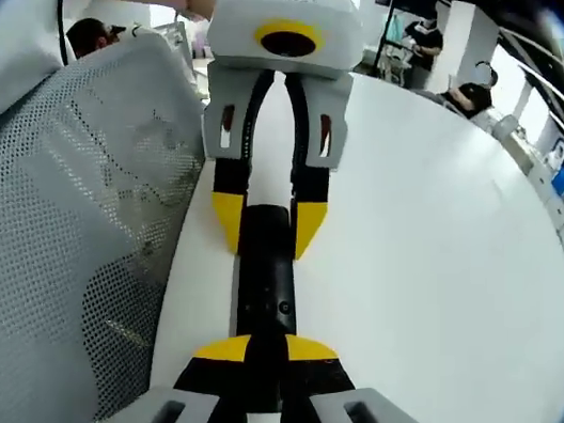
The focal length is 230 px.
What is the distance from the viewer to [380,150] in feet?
0.972

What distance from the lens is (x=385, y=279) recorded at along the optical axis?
0.168 m

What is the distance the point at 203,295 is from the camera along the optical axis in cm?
14.2

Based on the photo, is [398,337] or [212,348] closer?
[212,348]

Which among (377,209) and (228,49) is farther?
(377,209)

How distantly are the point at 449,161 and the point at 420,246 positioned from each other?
25.6 cm

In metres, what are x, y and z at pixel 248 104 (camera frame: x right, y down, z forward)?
(-0.021, -0.071, 0.135)

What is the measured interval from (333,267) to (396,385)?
10.9 cm

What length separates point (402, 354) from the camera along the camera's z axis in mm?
128

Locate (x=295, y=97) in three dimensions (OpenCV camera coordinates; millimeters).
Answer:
(11, -80, 144)

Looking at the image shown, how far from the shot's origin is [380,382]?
11.3 cm

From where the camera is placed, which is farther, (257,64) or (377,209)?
(377,209)

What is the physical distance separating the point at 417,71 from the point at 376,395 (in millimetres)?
2606

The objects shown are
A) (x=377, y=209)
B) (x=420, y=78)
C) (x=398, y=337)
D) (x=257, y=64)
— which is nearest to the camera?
(x=257, y=64)

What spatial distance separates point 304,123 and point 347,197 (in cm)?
10.3

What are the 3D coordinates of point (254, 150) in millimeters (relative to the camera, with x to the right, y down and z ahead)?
(-30, -71, 252)

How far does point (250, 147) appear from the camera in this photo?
6.09 inches

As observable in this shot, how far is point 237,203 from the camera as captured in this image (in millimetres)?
158

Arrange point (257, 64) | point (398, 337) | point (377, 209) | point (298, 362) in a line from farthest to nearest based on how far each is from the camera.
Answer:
point (377, 209) → point (398, 337) → point (257, 64) → point (298, 362)

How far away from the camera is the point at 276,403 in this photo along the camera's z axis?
0.096 metres

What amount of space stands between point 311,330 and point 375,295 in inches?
2.36

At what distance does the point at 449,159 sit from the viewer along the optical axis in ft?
1.109

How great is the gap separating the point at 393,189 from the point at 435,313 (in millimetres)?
146
